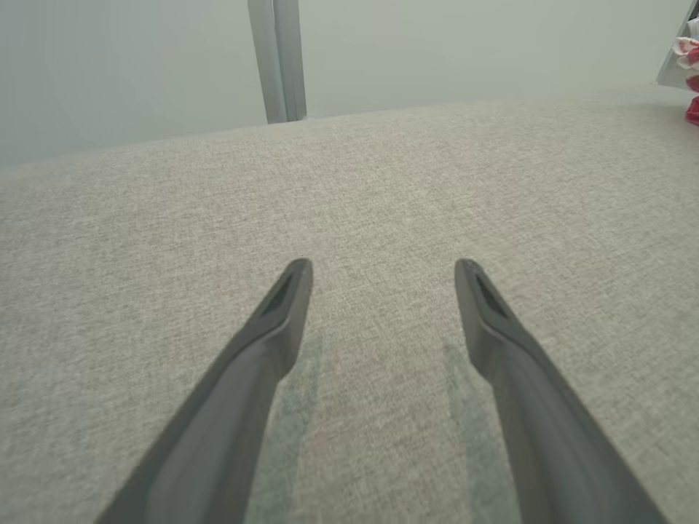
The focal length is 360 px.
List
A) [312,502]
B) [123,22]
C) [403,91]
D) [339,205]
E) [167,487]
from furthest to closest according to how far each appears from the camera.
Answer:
[403,91]
[123,22]
[339,205]
[312,502]
[167,487]

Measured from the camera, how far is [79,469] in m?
0.098

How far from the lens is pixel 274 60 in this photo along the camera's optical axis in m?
0.538

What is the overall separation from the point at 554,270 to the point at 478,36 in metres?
0.655

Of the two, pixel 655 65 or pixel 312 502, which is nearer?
pixel 312 502

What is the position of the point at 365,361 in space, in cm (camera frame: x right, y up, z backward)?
(0.6, -3.3, -12.0)

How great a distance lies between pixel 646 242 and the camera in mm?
163

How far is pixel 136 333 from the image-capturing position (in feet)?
0.423

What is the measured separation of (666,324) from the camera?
128 millimetres

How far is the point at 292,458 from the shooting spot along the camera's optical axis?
0.100 metres

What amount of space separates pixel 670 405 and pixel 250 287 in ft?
0.502

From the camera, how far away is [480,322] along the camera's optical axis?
0.081 metres

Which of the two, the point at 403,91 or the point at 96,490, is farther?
the point at 403,91

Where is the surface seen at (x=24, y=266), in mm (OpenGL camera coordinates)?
(-139, -2, -156)

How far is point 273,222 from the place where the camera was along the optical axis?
0.574 ft

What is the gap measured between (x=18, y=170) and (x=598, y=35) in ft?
3.271

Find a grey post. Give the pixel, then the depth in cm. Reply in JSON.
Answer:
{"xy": [279, 59], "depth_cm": 54.2}

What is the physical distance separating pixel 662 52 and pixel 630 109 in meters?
0.794
